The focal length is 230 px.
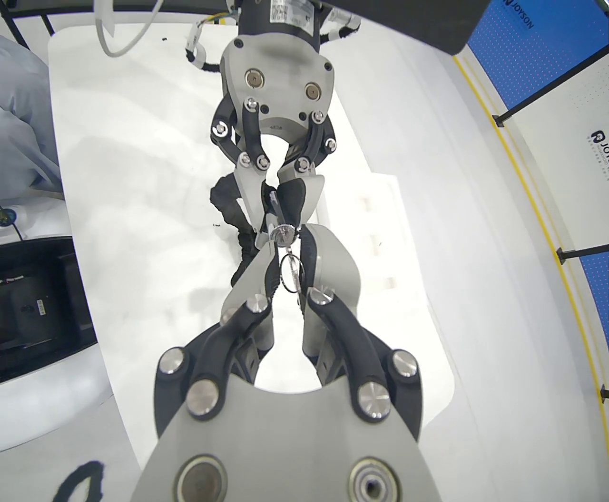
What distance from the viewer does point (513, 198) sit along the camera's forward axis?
1.938 metres

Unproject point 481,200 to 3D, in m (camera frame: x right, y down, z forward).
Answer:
(1.462, -0.332, 1.742)

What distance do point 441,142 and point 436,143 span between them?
8.1cm

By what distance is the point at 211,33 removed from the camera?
1.612ft

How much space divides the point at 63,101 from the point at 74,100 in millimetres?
17

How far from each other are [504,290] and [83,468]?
2.499 m

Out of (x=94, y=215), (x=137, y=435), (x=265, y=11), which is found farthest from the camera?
(x=94, y=215)

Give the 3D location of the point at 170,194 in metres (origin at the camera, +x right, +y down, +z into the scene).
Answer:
(-0.224, -0.082, 0.389)

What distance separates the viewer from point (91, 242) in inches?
13.10

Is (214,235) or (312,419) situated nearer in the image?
(312,419)

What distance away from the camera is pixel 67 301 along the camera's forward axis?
560 millimetres

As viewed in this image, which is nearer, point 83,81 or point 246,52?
point 246,52

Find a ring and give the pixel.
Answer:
[288,272]

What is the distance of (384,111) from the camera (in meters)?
1.532

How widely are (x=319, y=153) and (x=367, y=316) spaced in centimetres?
35.0

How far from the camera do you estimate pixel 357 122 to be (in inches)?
55.58

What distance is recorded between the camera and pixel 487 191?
180.6 cm

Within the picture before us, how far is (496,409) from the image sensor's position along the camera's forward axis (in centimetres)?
131.6
